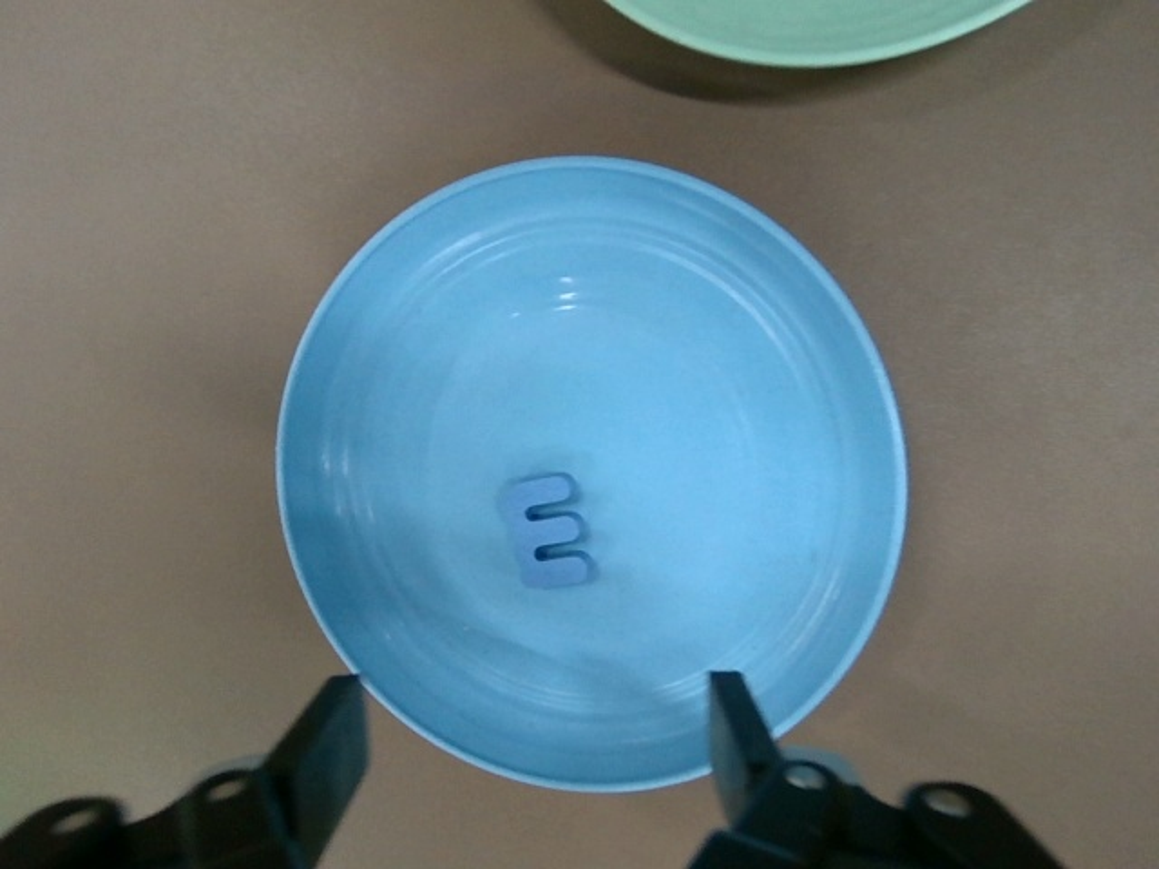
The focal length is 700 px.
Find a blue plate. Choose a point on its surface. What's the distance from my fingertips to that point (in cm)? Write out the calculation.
Where the fingertips would meet: pixel (537, 692), depth ~ 16.4 cm
Blue plate: pixel (593, 457), depth ~ 23.9 cm
Ahead = object depth - fingertip depth = 23.9 - 16.4 = 7.5 cm
Right of the fingertips ~ 1.4 cm
Down from the fingertips ~ -5.3 cm
Straight-line distance = sqrt(ahead**2 + right**2 + down**2) = sqrt(7.5**2 + 1.4**2 + (-5.3)**2) = 9.3 cm
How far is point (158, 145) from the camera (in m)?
0.261
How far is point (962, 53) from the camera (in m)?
0.206
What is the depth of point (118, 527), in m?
0.283
